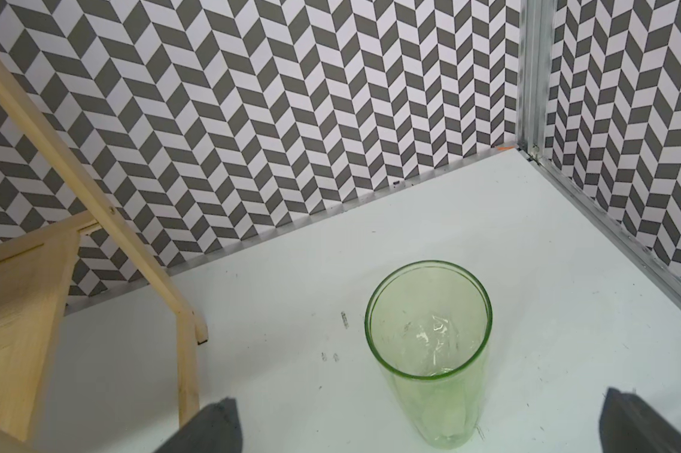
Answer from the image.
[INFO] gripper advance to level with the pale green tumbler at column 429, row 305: 7.0 in
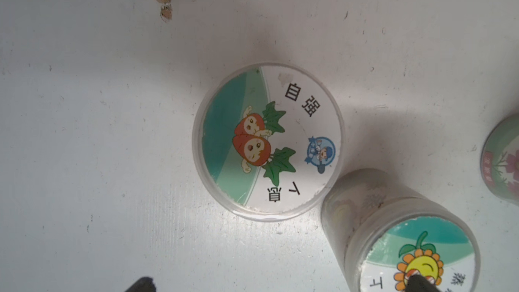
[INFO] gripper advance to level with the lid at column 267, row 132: 2.3 in
